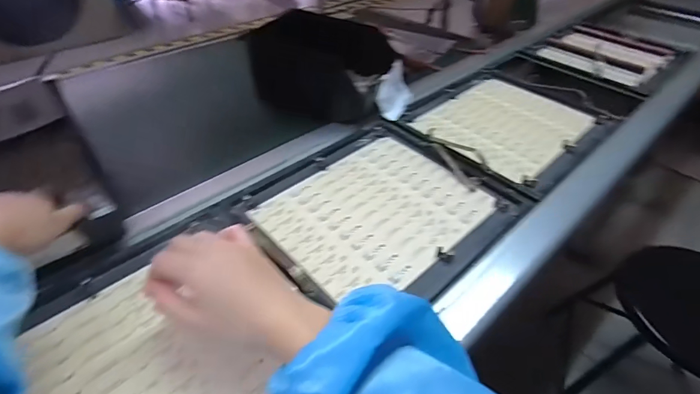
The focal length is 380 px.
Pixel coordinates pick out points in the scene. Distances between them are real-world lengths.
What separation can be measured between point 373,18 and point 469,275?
817 millimetres

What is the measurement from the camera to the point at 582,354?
1134mm

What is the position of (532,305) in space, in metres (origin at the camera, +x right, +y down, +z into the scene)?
(0.488, 0.288, 1.028)

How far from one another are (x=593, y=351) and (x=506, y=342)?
12.14 inches

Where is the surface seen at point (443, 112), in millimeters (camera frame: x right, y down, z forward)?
(164, -150, 669)

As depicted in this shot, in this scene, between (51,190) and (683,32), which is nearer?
(51,190)

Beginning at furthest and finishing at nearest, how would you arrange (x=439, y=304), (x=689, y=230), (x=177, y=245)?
(x=689, y=230), (x=439, y=304), (x=177, y=245)

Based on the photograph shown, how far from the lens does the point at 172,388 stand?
330 millimetres

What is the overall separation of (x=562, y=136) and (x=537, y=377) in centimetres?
67.5

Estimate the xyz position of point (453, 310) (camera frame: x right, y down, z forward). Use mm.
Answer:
(102, 111, 379)

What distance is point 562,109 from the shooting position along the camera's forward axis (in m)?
0.66

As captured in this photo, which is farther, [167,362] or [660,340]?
[660,340]

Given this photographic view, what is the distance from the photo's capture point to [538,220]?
1.537ft

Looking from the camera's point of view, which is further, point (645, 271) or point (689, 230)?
point (689, 230)

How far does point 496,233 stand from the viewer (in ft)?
1.49

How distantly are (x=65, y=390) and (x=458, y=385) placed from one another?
32.7cm

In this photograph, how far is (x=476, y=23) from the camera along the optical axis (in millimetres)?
1020

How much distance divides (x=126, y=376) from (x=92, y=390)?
1.03 inches

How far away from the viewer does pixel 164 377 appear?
1.107 ft

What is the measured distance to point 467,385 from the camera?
0.29 meters

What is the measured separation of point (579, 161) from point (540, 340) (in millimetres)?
619

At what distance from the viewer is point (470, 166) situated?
0.54m

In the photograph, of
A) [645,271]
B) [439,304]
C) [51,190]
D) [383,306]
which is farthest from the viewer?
[645,271]
